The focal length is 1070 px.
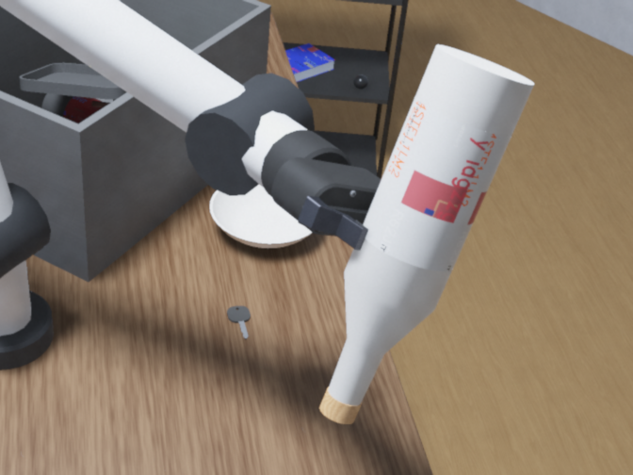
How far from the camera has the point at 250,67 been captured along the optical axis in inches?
58.01

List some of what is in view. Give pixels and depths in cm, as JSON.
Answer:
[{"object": "bottle", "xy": [423, 211], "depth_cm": 77.4}, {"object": "tray", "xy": [71, 82], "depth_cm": 144.2}, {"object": "key", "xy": [239, 318], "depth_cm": 128.2}]

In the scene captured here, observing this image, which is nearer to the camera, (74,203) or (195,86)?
(195,86)

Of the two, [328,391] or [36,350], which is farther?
[36,350]

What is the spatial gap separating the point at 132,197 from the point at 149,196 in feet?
0.129

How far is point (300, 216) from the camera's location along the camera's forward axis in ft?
2.681

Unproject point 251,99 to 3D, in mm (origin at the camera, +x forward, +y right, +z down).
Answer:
(953, -58, -123)

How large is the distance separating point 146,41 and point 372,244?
0.988ft

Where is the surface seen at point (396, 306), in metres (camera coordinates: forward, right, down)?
(0.796, 0.059, 0.051)

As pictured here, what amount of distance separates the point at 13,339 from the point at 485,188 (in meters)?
0.620

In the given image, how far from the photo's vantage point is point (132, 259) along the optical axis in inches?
53.31

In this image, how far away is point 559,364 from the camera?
262.4 centimetres

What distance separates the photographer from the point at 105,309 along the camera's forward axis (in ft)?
4.190

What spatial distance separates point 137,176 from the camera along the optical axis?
52.03 inches

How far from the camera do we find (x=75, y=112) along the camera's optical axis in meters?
1.515

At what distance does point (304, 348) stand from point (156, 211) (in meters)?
0.291

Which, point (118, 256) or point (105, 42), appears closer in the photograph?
point (105, 42)

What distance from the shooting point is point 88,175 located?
4.016 ft
